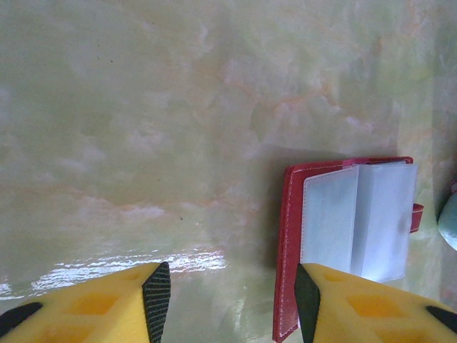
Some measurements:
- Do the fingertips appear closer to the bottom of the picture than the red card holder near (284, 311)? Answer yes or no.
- no
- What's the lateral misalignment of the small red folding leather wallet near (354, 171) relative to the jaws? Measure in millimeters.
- right 81 mm
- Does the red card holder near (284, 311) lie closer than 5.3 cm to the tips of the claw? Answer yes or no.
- no
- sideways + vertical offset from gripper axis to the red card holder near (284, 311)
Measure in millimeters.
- right 30 mm, down 76 mm
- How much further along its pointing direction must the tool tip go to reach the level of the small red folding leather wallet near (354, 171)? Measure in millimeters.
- approximately 96 mm
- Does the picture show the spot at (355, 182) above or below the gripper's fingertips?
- above
